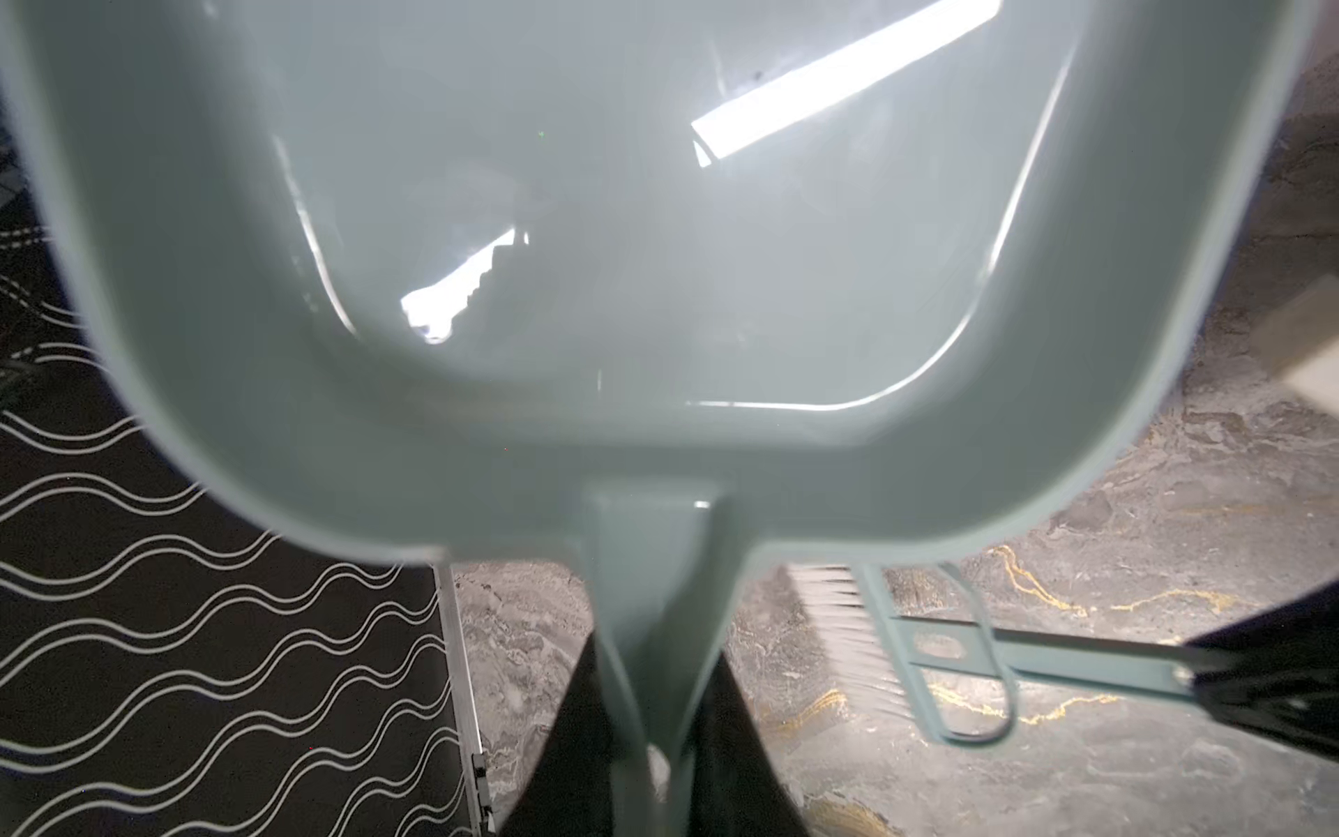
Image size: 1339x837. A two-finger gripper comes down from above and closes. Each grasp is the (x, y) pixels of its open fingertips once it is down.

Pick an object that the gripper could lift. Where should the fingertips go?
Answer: [[926, 739], [941, 559]]

